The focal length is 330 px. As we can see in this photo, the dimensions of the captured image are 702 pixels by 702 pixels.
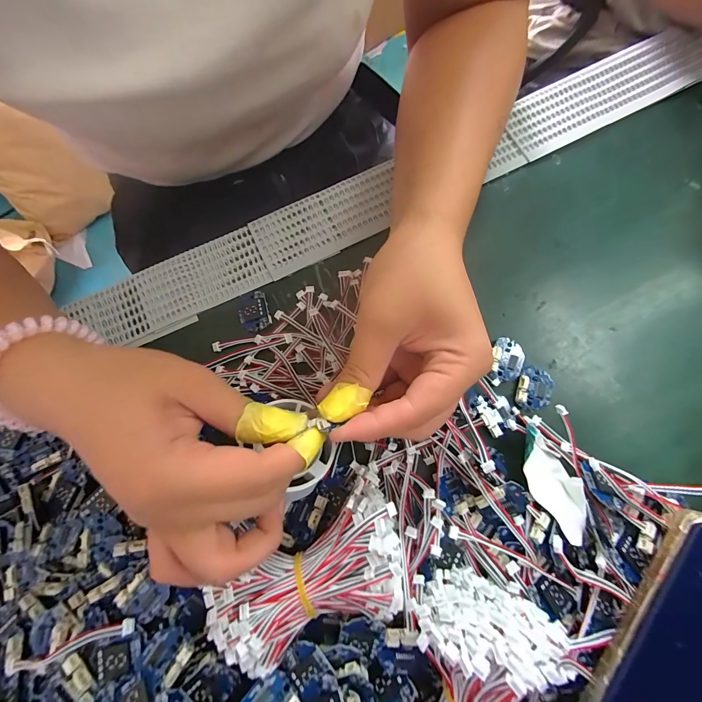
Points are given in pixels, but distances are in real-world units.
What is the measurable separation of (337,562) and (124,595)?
0.388ft

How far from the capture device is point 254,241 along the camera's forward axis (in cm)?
25.2

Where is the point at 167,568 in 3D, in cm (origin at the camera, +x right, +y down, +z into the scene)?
(-8.4, 10.0, 15.2)

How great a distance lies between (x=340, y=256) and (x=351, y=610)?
219 mm

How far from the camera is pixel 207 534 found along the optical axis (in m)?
0.143

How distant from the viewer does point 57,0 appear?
5.40 inches

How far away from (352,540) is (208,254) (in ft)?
0.715

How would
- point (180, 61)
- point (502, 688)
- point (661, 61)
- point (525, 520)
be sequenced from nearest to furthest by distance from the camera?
point (502, 688) → point (180, 61) → point (525, 520) → point (661, 61)

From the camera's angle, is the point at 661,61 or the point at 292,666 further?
the point at 661,61

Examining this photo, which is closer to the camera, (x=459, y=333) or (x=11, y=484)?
(x=459, y=333)

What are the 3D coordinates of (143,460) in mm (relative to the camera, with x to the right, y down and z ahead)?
(-76, 40, 122)

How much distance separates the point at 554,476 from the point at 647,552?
5.8cm

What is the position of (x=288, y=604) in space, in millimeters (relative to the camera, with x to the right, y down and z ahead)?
(-31, 125, 163)

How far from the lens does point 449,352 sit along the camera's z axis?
151mm

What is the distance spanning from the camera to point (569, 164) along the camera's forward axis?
25.7cm

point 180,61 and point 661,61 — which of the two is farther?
point 661,61

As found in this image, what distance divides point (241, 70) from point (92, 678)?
319mm

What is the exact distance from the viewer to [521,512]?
0.196 metres

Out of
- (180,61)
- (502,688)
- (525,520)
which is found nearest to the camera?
(502,688)

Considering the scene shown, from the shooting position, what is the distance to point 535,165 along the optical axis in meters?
0.259

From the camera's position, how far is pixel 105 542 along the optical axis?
7.78 inches

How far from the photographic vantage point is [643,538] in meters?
0.190

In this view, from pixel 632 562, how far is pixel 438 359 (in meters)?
0.170
